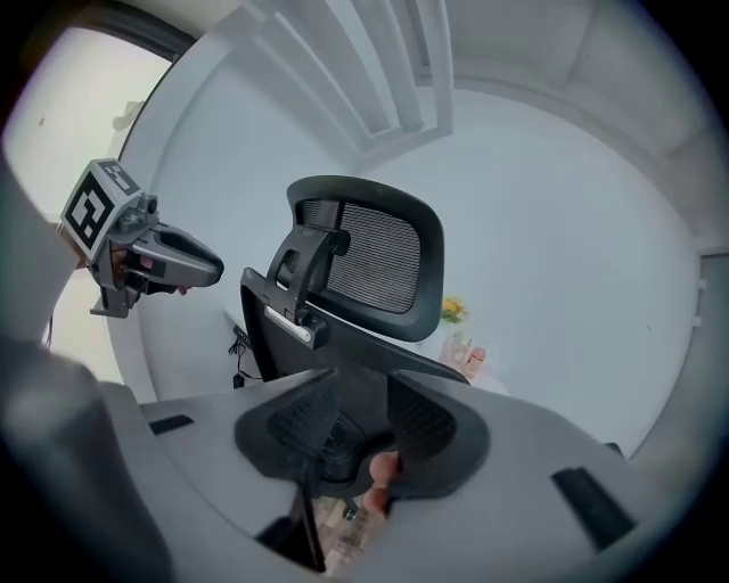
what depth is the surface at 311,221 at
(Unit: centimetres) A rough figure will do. about 23 cm
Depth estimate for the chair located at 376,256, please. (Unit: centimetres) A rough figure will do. about 22 cm
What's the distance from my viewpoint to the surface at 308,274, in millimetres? about 190 mm
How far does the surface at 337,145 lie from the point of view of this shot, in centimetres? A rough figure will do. about 74 cm
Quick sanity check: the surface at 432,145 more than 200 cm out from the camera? no
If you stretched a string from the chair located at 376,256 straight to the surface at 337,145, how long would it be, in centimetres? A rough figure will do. about 90 cm
